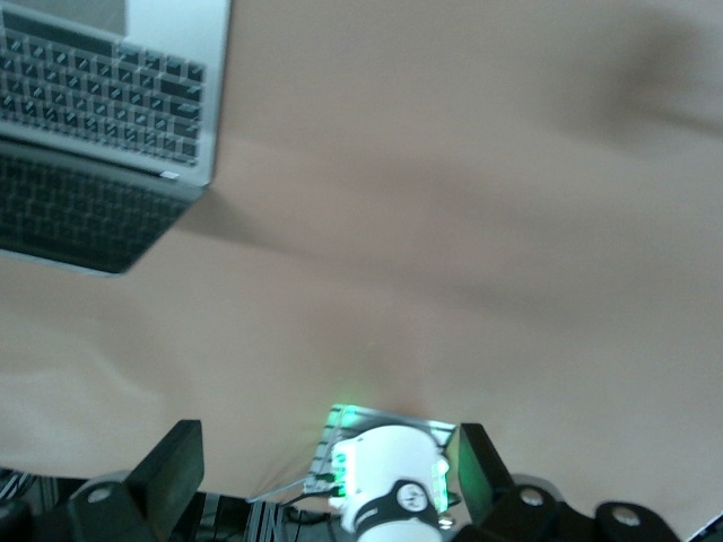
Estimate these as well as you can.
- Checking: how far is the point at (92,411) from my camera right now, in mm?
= 642
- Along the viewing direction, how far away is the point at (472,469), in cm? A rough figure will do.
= 13
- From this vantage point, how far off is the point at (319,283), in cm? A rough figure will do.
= 54
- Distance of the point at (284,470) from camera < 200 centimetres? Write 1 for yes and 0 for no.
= 1
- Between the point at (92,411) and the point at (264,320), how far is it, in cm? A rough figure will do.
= 32
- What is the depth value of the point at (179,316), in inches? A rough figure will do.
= 22
